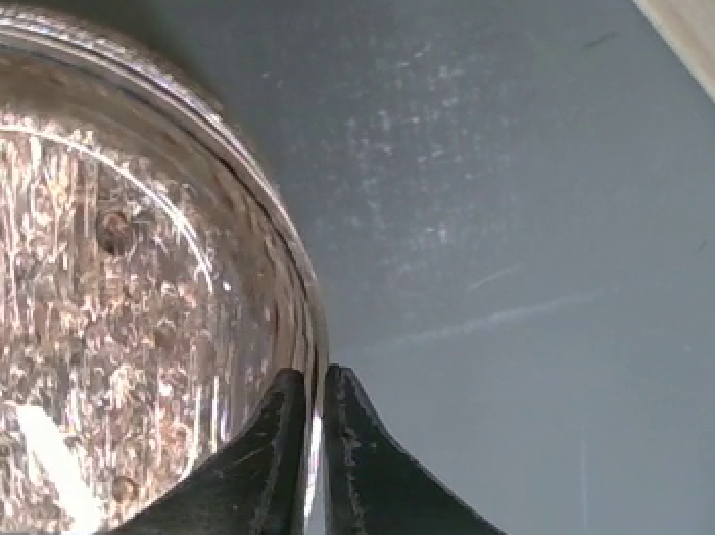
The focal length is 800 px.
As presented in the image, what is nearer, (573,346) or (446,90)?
(446,90)

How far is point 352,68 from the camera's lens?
17.8 cm

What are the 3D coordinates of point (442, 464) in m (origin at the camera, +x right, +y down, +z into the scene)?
(0.024, 0.056, 0.227)

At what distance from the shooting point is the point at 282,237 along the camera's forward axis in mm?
177

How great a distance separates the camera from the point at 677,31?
179 millimetres

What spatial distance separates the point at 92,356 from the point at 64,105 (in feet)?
0.194

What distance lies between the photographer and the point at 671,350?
226mm

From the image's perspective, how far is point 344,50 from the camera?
17.6cm

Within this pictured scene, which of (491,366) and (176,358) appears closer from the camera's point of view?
(176,358)

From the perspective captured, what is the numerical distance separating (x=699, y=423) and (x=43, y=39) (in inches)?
8.07

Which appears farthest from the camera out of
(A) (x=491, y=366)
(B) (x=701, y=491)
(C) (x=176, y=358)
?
(B) (x=701, y=491)

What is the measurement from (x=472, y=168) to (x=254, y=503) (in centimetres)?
12.6

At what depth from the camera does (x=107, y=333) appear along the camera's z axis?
181 millimetres

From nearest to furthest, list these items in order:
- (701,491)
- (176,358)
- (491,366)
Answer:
(176,358), (491,366), (701,491)

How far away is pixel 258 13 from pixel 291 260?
2.10 inches

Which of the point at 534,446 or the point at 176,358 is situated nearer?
the point at 176,358

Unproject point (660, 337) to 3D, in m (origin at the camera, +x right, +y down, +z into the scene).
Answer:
(0.084, 0.020, 0.224)

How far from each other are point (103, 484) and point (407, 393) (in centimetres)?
8.2

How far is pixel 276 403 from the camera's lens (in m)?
0.121

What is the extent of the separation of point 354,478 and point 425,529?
1.6 cm

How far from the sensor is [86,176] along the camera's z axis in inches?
6.41

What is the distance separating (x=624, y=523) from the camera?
25.0cm

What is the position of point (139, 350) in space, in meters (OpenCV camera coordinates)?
(-0.050, 0.019, 0.184)
